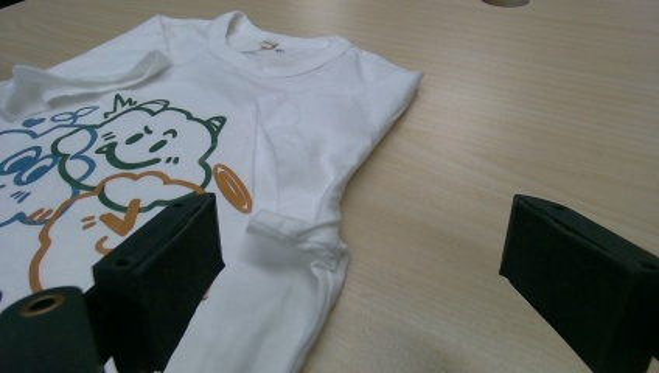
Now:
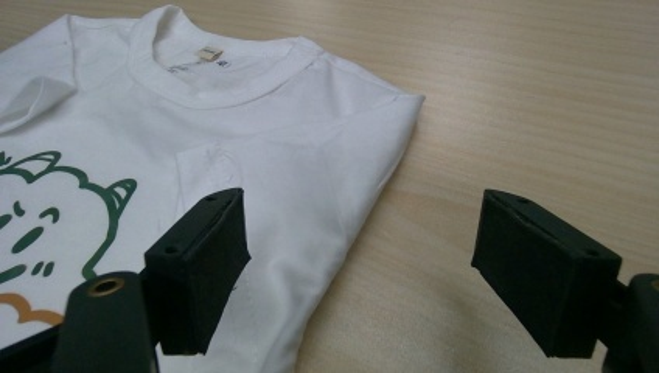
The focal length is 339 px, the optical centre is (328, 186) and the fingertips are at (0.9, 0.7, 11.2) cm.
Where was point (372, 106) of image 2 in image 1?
[387, 77]
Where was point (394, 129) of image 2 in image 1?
[402, 88]
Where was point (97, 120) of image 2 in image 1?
[191, 82]
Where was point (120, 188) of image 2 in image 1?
[215, 121]
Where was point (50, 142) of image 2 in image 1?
[160, 94]
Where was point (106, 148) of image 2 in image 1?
[201, 98]
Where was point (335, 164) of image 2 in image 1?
[363, 106]
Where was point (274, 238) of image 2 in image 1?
[324, 145]
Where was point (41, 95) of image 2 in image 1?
[155, 63]
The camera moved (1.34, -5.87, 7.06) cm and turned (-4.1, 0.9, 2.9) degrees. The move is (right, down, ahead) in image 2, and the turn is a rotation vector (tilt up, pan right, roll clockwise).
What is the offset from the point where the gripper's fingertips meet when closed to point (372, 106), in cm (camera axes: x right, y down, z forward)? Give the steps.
In image 1: (387, 77)
Lens distortion: small
Corrected for the turn = (387, 77) rotated by (4.1, -0.9, -2.9) degrees = (377, 47)
Disparity in y = 47 - 106 = -59 px
Pixels from centre = 47 - 186 = -139 px
Depth = (focal length · move down - pixels from centre · move ahead) / disparity = (339 · (-5.87) - (-139) · 7.06) / (-59) = (-1989.93 - (-981.34)) / (-59) = -1008.59 / (-59) = 17.1 cm
Right of the camera = (x - centre x) · depth / focal length = (372 - 328) · 17.1 / 339 = 2.2 cm
Down from the camera = (y - centre y) · depth / focal length = (106 - 186) · 17.1 / 339 = -4.0 cm
From the fingertips = (right, down, depth) - fingertips = (2.2, -4.0, 17.1) - (0.9, 0.7, 11.2) = (1.3, -4.7, 5.9) cm
If I closed now, would that point be between the fingertips? no
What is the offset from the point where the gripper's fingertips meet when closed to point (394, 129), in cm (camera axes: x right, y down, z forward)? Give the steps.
In image 1: (402, 88)
Lens distortion: small
Corrected for the turn = (402, 88) rotated by (4.1, -0.9, -2.9) degrees = (392, 58)
Disparity in y = 58 - 129 = -71 px
Pixels from centre = 58 - 186 = -128 px
Depth = (focal length · move down - pixels from centre · move ahead) / disparity = (339 · (-5.87) - (-128) · 7.06) / (-71) = (-1989.93 - (-903.68)) / (-71) = -1086.25 / (-71) = 15.3 cm
Right of the camera = (x - centre x) · depth / focal length = (394 - 328) · 15.3 / 339 = 3.0 cm
Down from the camera = (y - centre y) · depth / focal length = (129 - 186) · 15.3 / 339 = -2.6 cm
From the fingertips = (right, down, depth) - fingertips = (3.0, -2.6, 15.3) - (0.9, 0.7, 11.2) = (2.1, -3.3, 4.1) cm
If I closed now, would that point be between the fingertips? no
